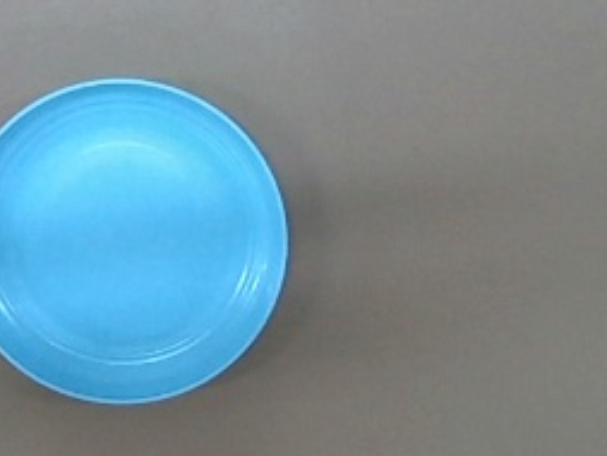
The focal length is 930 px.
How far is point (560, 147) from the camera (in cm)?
57.1
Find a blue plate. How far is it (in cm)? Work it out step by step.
Pixel: (121, 210)
Endpoints: (121, 80), (121, 402)
Span in the image = 402 - 80 = 322 px
Physical span ≈ 19.5 cm
Depth = focal length * physical span / span in the image = 930 * 19.5 / 322 = 56.3 cm
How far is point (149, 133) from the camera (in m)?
0.566
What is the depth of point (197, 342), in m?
0.575
